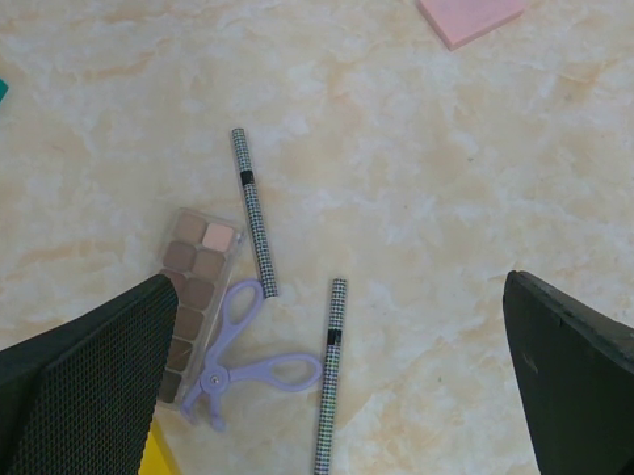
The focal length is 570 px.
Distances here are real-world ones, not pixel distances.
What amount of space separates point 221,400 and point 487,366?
18.0 cm

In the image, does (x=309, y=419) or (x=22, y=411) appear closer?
(x=22, y=411)

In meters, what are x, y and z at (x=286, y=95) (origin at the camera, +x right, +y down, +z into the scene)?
(-0.023, -0.111, 0.440)

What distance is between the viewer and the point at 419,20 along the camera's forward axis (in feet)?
1.507

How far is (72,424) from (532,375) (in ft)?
0.305

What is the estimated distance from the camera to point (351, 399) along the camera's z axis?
0.380 metres

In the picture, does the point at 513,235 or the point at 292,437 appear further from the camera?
the point at 513,235

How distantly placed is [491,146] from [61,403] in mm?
393

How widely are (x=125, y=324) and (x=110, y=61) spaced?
1.269ft

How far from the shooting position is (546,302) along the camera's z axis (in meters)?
0.118

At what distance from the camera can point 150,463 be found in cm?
34.4

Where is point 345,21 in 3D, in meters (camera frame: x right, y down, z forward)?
(0.024, -0.178, 0.458)

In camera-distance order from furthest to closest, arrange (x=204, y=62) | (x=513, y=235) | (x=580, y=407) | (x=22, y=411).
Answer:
1. (x=204, y=62)
2. (x=513, y=235)
3. (x=580, y=407)
4. (x=22, y=411)

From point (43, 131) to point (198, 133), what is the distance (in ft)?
0.381

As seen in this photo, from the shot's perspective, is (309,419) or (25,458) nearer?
(25,458)

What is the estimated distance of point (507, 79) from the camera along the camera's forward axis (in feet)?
1.460

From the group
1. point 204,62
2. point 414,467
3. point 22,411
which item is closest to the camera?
point 22,411

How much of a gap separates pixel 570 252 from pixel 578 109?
0.119 metres

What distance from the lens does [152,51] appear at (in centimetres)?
45.0

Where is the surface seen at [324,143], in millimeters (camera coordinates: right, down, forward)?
(6, -71, 429)

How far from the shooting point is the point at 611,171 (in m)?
0.424

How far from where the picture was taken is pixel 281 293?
39.8 centimetres

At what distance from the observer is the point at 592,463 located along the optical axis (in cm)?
9.7
